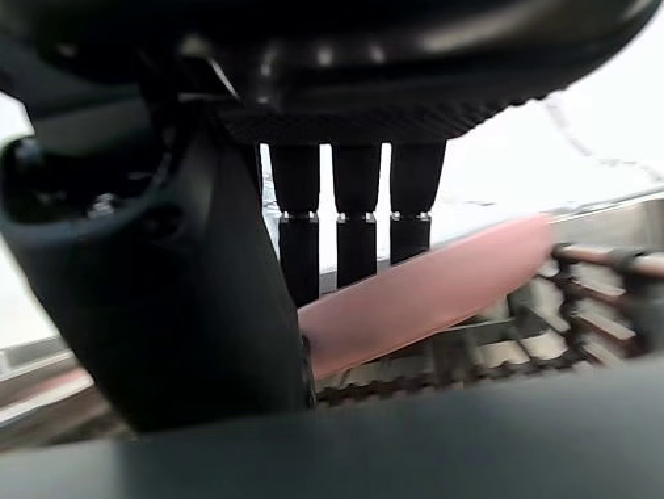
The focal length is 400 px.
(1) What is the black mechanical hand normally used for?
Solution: Gripping and moving objects
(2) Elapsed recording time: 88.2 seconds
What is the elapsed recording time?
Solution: 88.2 seconds
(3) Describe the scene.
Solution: A black robotic hand fills much of the view, close to the camera, with a smooth pink object beside its fingers. Behind it is a brownish, rack-like structure with bars. The background is very bright and partly washed out.
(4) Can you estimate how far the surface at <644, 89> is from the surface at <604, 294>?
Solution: 400 millimetres
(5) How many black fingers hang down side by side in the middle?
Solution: Three
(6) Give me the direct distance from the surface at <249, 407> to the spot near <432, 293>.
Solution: 73 millimetres
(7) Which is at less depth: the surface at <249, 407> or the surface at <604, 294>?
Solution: the surface at <249, 407>
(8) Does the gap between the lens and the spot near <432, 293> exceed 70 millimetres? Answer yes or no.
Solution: yes
